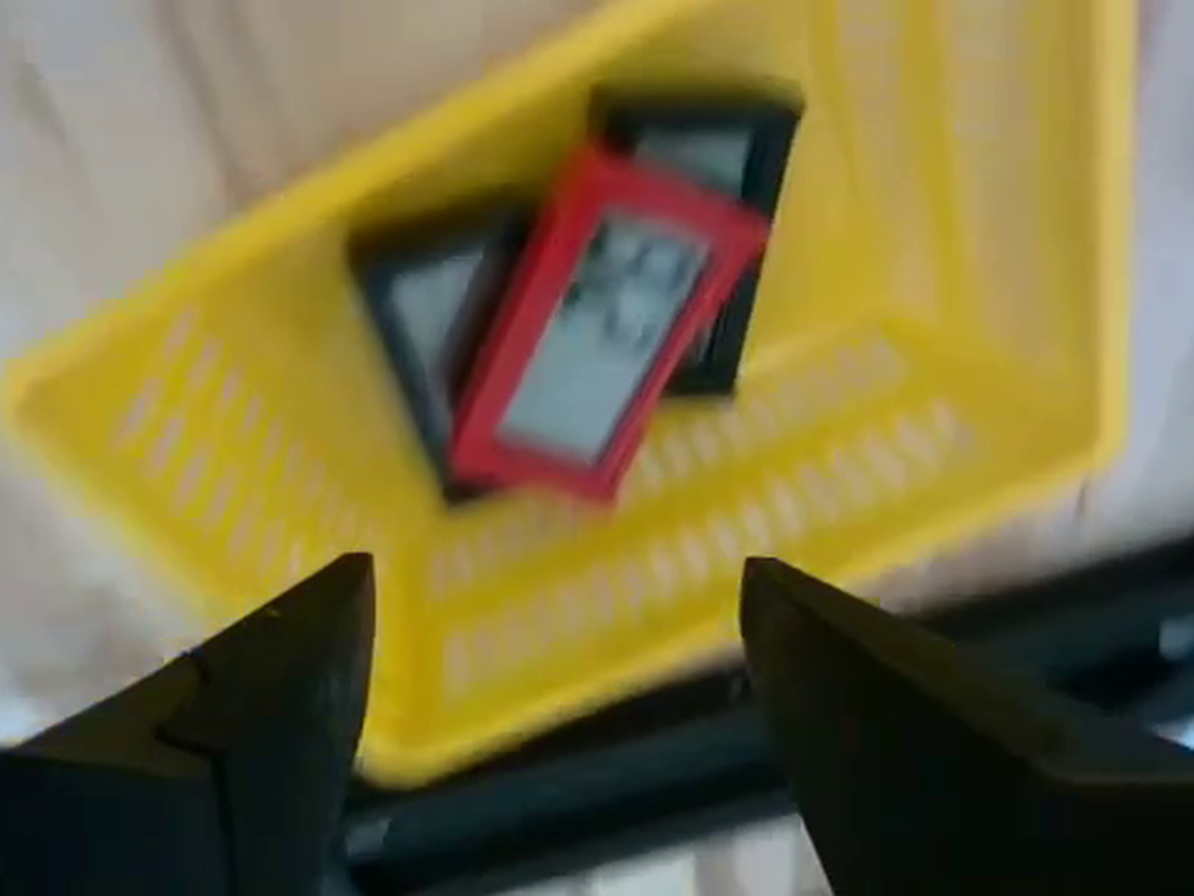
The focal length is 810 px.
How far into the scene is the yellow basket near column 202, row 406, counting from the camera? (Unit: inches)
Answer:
5.7 in, roughly.
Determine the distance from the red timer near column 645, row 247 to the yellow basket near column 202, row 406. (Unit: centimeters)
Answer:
Roughly 8.3 cm in a straight line.
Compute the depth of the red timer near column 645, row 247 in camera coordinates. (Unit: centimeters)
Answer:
Approximately 13.8 cm.
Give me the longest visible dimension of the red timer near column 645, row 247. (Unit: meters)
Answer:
Probably 0.062 m.
